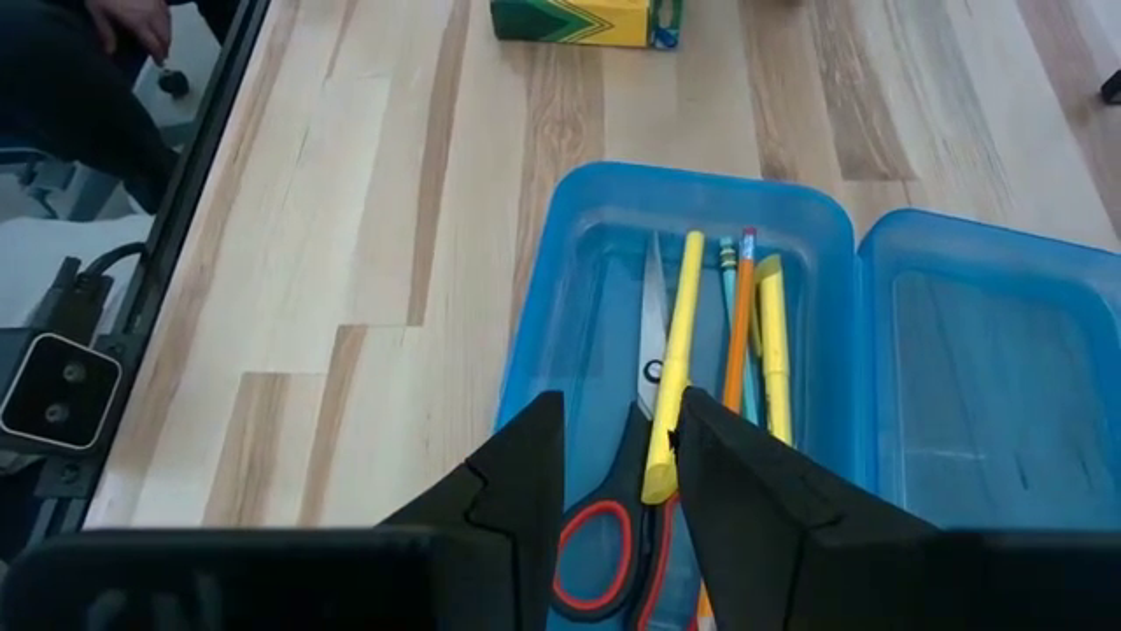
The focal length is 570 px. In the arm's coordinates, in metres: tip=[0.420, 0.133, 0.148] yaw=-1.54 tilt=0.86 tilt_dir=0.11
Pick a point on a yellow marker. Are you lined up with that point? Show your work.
Yellow marker: at (659, 482)
Spot straight below the gripper: (621, 525)
Gap right in the picture ≈ 0.015 m
Gap up in the picture ≈ 0.015 m
Picture right, in the arm's axes = (cos(yaw), sin(yaw)) = (cos(-1.54), sin(-1.54)) = (0.031, -1.000)
Picture up, in the arm's axes = (-sin(yaw), cos(yaw)) = (1.000, 0.031)
Move = gap right × picture right + gap up × picture up = 0.015 × (0.031, -1.000) + 0.015 × (1.000, 0.031) = (0.015, -0.015) m
Goal = tip + move = (0.420, 0.133) + (0.015, -0.015) = (0.435, 0.118) m
Distance to move = √(0.015² + (-0.015)²) = 0.021 m
Lined up (within 0.02 m)? 0.021 ≥ 0.02, so no
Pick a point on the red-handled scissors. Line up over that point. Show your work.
Red-handled scissors: at (613, 502)
Spot straight below the gripper: (621, 525)
Gap right in the picture ≈ -0.003 m
Gap up in the picture ≈ 0.009 m
Picture right, in the arm's axes = (cos(yaw), sin(yaw)) = (cos(-1.54), sin(-1.54)) = (0.031, -1.000)
Picture up, in the arm's axes = (-sin(yaw), cos(yaw)) = (1.000, 0.031)
Move = gap right × picture right + gap up × picture up = -0.003 × (0.031, -1.000) + 0.009 × (1.000, 0.031) = (0.009, 0.003) m
Goal = tip + move = (0.420, 0.133) + (0.009, 0.003) = (0.429, 0.136) m
Distance to move = √(0.009² + 0.003²) = 0.009 m
Lined up already (within 0.02 m)? 0.009 < 0.02, so yes
